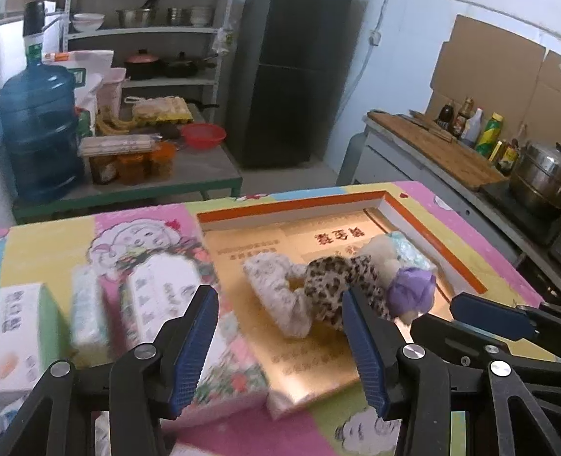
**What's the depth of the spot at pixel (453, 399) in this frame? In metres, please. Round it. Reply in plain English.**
From the viewpoint of this photo, the spot at pixel (453, 399) is 0.06 metres away.

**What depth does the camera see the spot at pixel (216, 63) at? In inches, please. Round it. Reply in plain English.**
In this image, the depth of the spot at pixel (216, 63) is roughly 66 inches.

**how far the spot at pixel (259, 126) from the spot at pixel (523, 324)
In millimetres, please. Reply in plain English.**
The straight-line distance between the spot at pixel (259, 126) and the spot at pixel (523, 324) is 1965 millimetres.

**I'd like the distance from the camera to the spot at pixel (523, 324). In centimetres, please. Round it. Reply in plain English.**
From the lens, the spot at pixel (523, 324) is about 13 centimetres away.

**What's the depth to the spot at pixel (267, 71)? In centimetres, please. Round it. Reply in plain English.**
The spot at pixel (267, 71) appears at a camera distance of 169 centimetres.

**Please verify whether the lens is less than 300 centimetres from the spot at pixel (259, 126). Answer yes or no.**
yes

